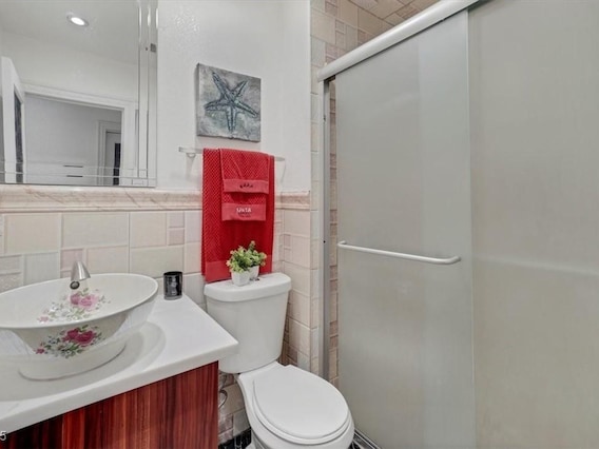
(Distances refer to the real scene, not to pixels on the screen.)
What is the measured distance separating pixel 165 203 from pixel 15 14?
84 centimetres

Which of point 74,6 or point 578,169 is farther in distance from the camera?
point 74,6

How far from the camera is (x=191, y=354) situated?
0.76 meters

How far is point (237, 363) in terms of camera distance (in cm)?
131

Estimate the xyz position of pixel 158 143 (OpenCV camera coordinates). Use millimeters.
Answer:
(-631, -361, 1284)

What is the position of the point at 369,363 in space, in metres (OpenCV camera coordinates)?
(0.32, 0.64, 1.38)

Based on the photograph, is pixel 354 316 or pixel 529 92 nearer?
pixel 529 92

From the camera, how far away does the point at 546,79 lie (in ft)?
3.01

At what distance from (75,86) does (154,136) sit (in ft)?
1.05

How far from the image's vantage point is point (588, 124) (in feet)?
2.82

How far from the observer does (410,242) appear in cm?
119

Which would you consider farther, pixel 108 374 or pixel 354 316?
pixel 354 316

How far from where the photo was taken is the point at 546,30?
0.91 metres

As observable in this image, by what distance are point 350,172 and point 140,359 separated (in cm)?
111

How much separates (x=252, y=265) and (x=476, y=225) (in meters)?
0.92

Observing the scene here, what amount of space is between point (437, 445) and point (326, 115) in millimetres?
1513

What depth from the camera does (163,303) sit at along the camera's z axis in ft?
3.81

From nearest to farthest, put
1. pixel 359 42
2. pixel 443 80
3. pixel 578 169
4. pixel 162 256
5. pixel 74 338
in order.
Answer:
pixel 74 338
pixel 578 169
pixel 443 80
pixel 162 256
pixel 359 42

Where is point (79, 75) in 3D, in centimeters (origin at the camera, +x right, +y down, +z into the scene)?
(-87, -59, 112)

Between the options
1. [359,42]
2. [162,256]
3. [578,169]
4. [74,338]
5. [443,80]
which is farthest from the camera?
[359,42]

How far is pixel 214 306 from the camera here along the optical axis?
4.32 feet

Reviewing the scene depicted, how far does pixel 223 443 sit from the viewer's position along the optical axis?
143 centimetres

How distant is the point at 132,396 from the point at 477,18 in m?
1.54
